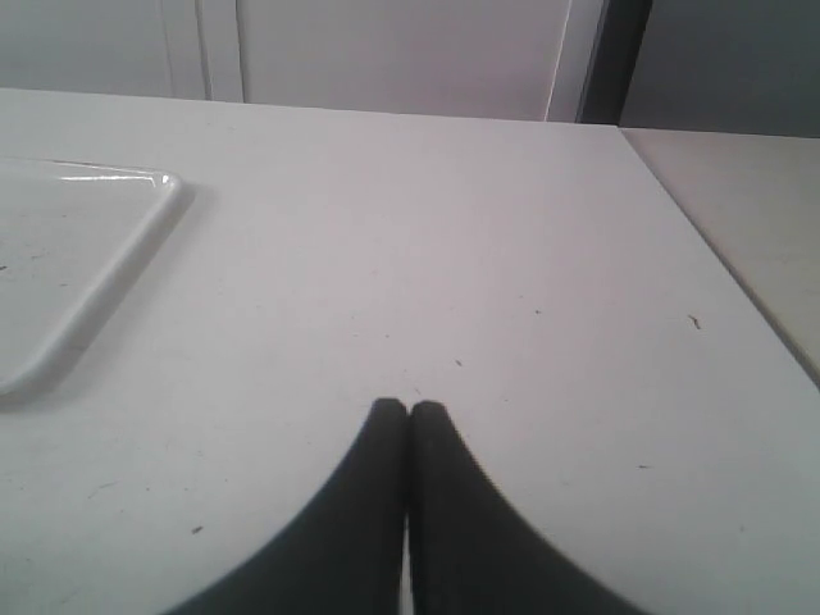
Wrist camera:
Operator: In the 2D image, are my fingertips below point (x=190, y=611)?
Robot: no
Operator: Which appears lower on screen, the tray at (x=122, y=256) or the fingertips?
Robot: the fingertips
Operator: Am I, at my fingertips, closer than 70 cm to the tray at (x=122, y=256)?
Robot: yes
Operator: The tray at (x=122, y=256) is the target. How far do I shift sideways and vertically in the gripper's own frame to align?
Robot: left: 19.3 cm and down: 6.5 cm
